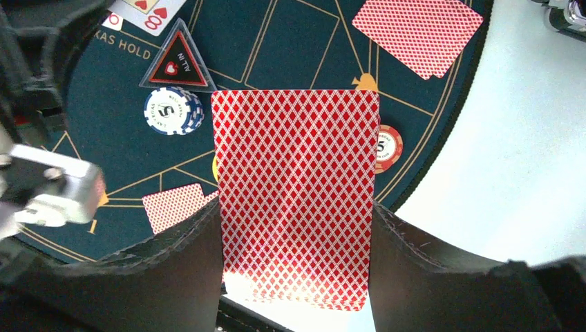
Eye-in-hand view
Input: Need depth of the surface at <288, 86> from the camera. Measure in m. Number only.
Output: 0.280
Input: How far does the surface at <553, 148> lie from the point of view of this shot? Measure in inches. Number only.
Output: 11.3
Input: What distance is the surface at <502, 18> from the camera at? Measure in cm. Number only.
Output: 26.8
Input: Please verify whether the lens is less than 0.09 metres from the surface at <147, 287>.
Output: yes
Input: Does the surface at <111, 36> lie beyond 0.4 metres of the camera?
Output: no
